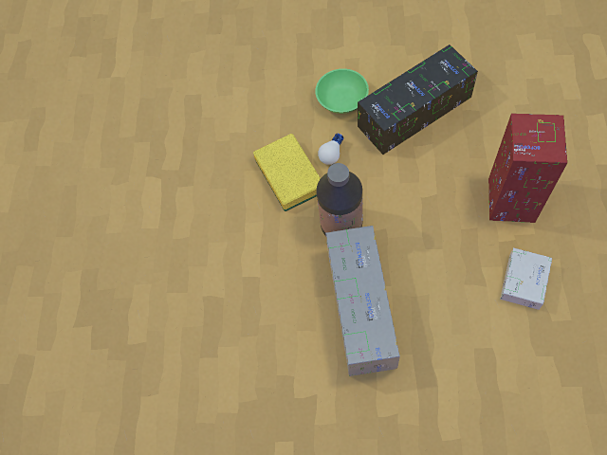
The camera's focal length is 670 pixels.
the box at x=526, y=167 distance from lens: 891 mm
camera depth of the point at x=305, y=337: 986 mm
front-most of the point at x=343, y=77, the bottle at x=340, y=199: the bottle at x=340, y=199
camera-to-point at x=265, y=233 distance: 1064 mm
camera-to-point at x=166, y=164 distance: 1135 mm
